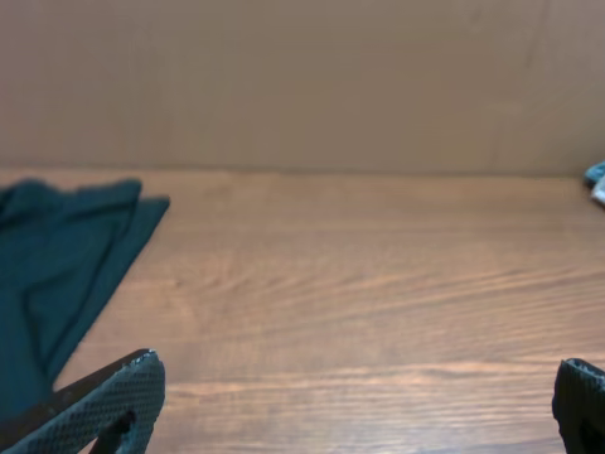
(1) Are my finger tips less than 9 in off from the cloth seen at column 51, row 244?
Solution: no
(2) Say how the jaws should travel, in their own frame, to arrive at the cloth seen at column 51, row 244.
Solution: left 12.4 in, down 4.8 in, forward 11.4 in
